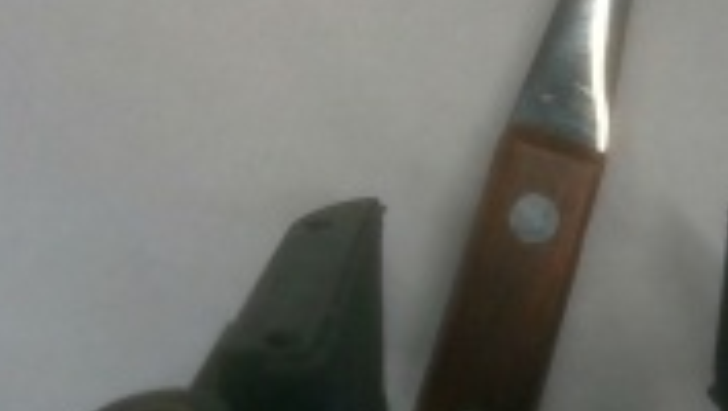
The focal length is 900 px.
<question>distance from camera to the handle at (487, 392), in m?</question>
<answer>Approximately 0.112m</answer>
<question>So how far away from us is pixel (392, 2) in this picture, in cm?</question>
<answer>Approximately 12.1cm</answer>
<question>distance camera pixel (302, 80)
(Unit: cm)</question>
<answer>Approximately 12.2cm</answer>
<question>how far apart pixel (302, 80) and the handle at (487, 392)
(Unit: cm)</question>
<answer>Approximately 4.8cm</answer>
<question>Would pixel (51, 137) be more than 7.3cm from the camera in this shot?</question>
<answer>Yes</answer>
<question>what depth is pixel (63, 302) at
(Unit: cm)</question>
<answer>Approximately 12.5cm</answer>
